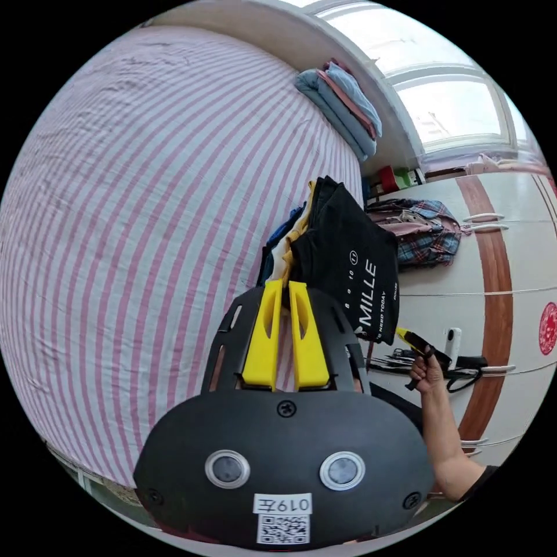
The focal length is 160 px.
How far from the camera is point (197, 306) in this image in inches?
10.39

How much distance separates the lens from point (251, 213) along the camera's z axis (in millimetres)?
335

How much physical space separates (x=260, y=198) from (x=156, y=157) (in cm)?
24.3

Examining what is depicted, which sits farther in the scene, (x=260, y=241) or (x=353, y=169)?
(x=353, y=169)

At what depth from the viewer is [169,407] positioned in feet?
0.68

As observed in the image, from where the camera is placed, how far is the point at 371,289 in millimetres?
342

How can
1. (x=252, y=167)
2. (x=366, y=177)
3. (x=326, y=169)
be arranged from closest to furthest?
(x=252, y=167) < (x=326, y=169) < (x=366, y=177)

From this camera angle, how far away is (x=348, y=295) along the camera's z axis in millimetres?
301

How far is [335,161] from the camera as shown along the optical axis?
55.2cm

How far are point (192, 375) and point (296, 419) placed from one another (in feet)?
0.95

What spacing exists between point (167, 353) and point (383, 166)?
1994 millimetres

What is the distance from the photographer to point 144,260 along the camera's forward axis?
8.27 inches

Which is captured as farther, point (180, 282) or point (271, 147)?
point (271, 147)

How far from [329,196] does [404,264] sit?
0.97m

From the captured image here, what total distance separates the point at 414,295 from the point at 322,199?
1.08m

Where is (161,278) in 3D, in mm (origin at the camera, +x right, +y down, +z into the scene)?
(-198, -5, 227)

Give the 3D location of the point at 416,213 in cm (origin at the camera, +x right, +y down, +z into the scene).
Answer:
(91.6, -45.6, 81.6)

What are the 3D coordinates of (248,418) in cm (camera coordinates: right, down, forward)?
(-1.1, 4.6, 4.3)

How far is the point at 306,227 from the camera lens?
30.3 cm

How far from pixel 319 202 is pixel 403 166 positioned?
167.9 centimetres

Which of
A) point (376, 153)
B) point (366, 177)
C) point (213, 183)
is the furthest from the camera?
point (366, 177)

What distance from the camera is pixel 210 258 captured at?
0.28 meters

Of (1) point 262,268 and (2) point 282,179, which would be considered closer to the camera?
(1) point 262,268
